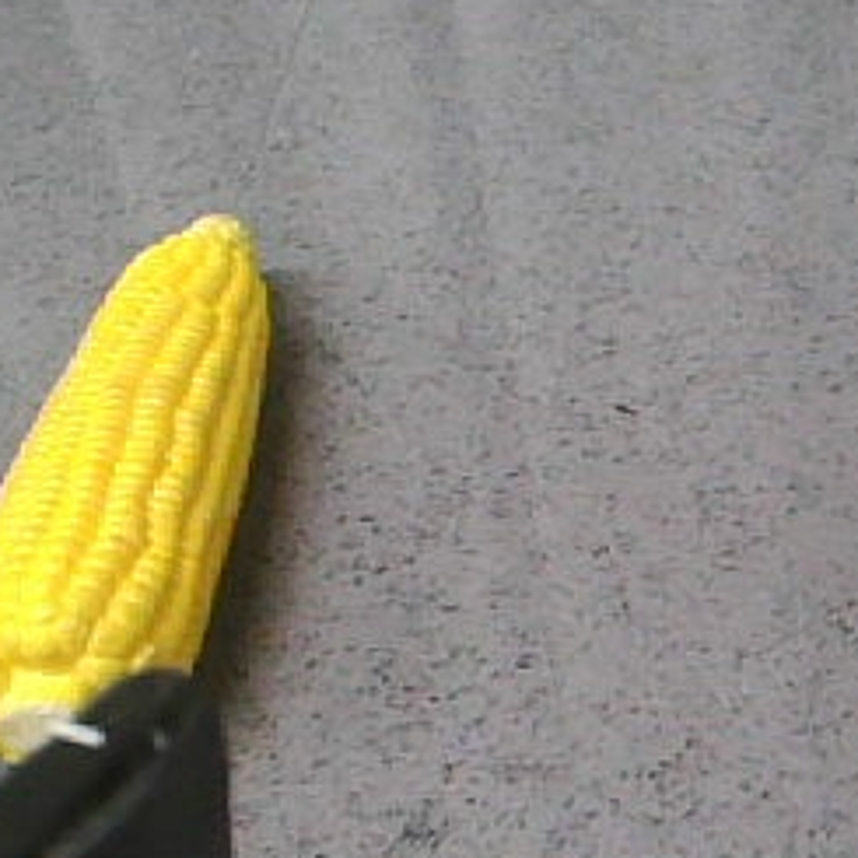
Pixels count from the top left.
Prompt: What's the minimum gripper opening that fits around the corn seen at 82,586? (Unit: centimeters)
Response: About 4.9 cm across.

